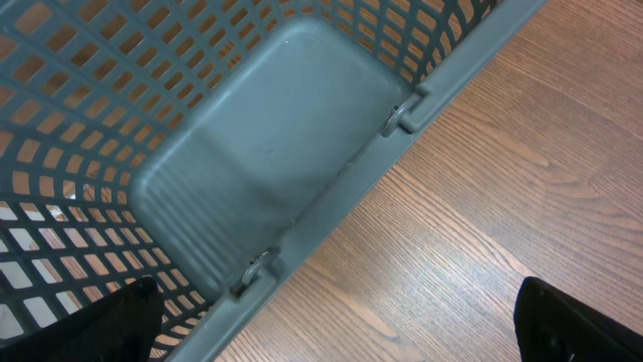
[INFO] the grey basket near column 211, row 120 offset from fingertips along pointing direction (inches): 14.6
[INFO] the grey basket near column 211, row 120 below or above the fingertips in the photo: above
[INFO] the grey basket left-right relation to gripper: left
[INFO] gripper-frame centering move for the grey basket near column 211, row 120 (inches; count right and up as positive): (-6.1, -1.9)
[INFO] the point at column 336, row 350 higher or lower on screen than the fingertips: lower
